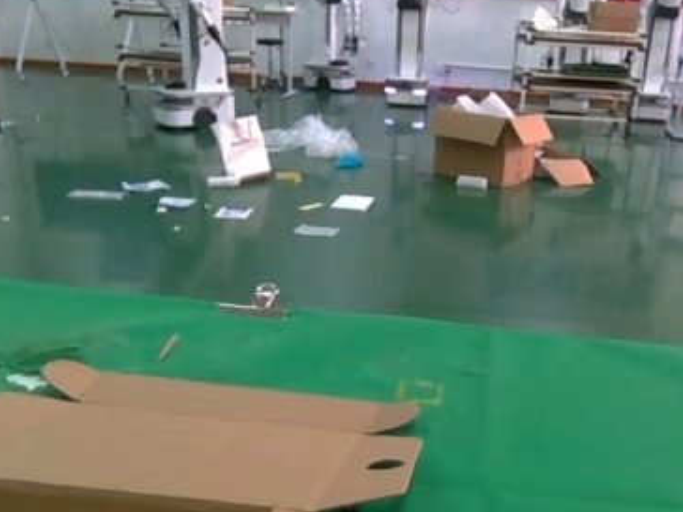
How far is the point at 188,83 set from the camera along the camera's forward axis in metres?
4.943

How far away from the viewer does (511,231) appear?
11.237 feet

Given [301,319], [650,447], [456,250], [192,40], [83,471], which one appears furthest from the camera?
[192,40]

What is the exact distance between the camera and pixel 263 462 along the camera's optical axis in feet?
1.552

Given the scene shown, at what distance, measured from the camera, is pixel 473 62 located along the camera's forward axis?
5.832 m

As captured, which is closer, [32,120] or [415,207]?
[415,207]

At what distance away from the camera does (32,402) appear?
574 mm

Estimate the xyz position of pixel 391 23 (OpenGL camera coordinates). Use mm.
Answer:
(397, 1787, -5835)

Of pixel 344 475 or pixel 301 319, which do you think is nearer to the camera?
pixel 344 475

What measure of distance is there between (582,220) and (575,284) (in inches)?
31.92

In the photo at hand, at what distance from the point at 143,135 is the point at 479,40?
8.655ft

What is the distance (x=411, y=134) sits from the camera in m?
5.126

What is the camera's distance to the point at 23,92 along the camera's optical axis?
226.58 inches

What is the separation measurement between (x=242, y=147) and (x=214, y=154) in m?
0.561

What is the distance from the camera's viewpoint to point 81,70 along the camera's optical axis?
20.700 feet

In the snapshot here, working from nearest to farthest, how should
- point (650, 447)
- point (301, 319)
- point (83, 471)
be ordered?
point (83, 471), point (650, 447), point (301, 319)

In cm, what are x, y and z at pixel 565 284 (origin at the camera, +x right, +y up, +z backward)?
(89.5, -11.0, -286.3)

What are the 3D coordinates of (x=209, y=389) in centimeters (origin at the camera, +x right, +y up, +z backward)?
(-10.9, -11.1, -62.3)

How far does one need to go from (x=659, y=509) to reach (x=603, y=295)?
244.3cm

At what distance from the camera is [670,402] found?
589 millimetres

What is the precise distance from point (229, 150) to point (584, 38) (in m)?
2.752

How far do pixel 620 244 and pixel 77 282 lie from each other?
7.471ft

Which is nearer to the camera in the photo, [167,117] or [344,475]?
[344,475]
